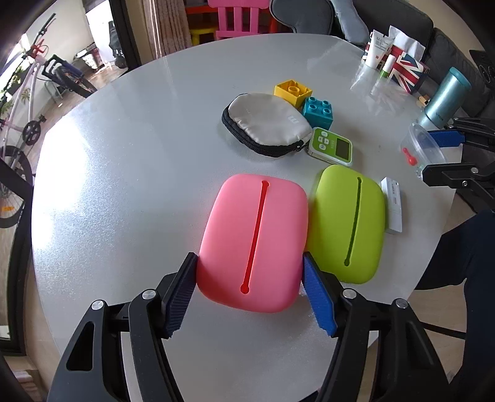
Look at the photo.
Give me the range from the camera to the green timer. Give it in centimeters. 16.7 centimetres
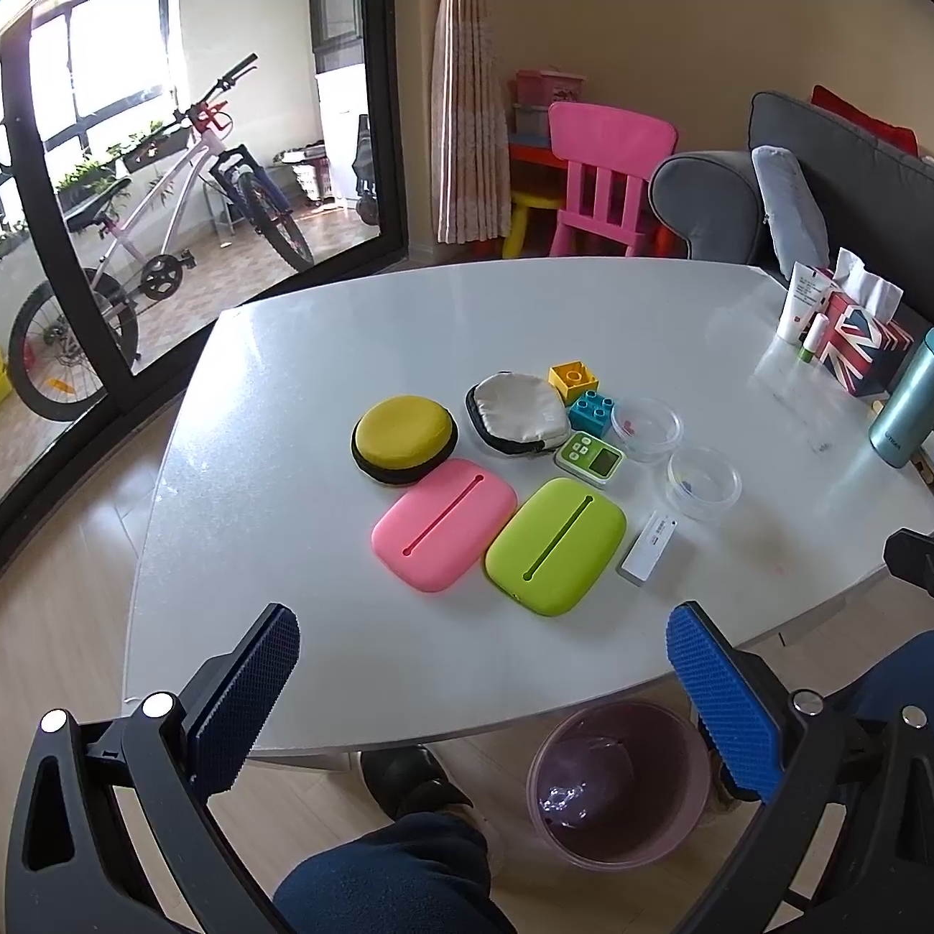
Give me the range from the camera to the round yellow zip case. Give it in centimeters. 31.6 centimetres
